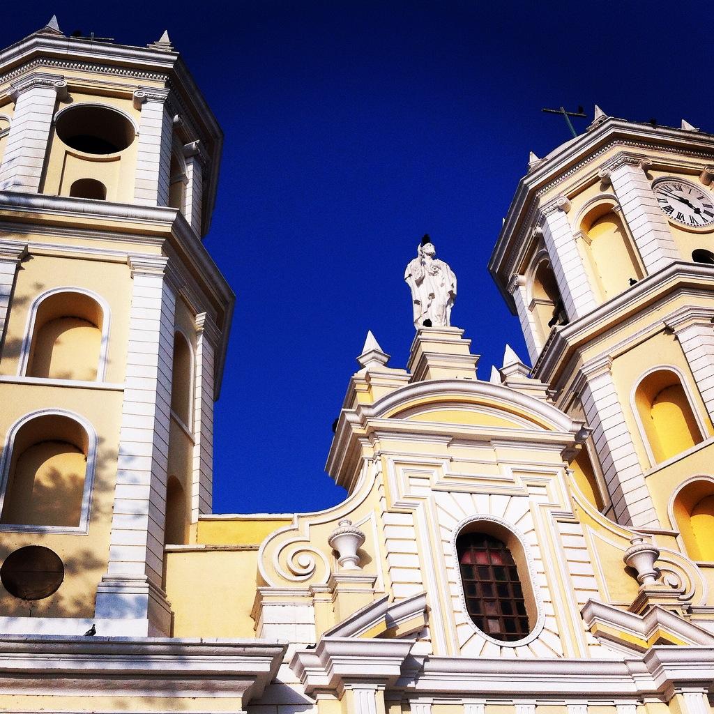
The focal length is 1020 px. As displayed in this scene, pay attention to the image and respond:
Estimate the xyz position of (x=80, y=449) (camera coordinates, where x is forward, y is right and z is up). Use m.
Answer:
(15.67, -4.27, -1.43)

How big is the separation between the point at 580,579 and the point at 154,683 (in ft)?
22.3

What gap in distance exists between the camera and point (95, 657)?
1192cm

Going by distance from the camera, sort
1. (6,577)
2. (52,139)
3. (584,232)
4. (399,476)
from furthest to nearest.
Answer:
(584,232), (52,139), (399,476), (6,577)

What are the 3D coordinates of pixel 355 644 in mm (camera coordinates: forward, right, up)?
(13133, -14, -3719)

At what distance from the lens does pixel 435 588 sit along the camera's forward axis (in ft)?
48.6

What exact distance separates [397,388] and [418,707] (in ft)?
18.6

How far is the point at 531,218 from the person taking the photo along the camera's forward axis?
2538 centimetres

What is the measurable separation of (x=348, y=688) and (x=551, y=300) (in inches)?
599

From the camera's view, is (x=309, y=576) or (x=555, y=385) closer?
(x=309, y=576)

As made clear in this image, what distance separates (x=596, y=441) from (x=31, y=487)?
1145 cm

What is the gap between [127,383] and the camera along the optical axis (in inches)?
628

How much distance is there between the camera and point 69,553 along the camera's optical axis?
45.4 ft

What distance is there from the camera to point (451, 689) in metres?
13.7

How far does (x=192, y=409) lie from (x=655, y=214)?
1152 cm

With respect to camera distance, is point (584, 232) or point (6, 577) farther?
point (584, 232)

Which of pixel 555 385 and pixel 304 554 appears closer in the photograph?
pixel 304 554

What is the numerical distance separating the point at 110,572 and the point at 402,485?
15.5 feet

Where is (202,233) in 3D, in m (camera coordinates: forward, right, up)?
(23.06, -3.51, 2.79)

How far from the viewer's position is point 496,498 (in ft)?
53.3

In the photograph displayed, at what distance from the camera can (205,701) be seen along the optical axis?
12.2 meters

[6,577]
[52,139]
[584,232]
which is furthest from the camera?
[584,232]

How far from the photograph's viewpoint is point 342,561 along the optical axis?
1441 cm
